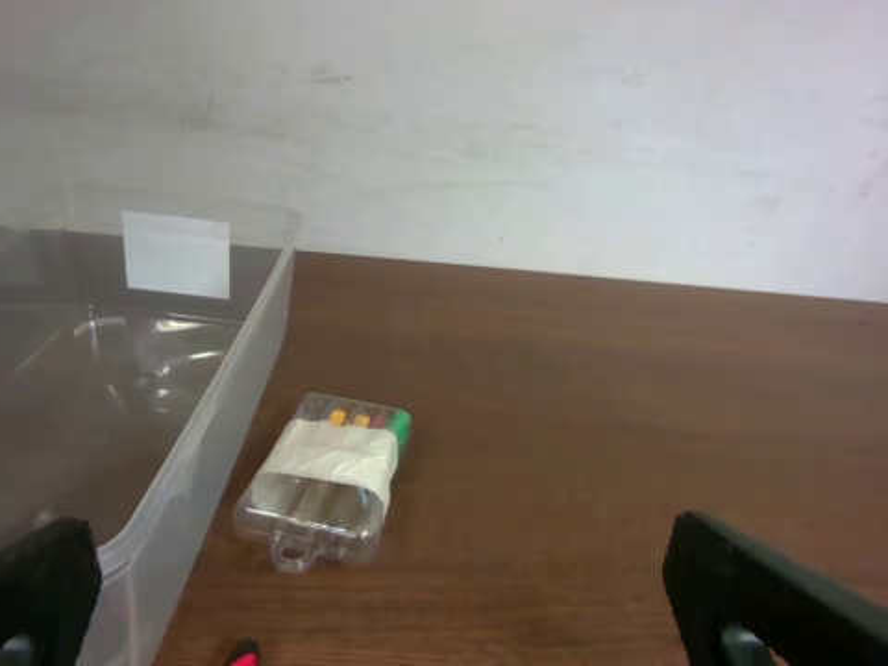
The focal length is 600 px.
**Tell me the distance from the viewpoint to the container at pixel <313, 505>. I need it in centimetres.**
31.9 cm.

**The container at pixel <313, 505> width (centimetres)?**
About 6.6 cm, judging by the image.

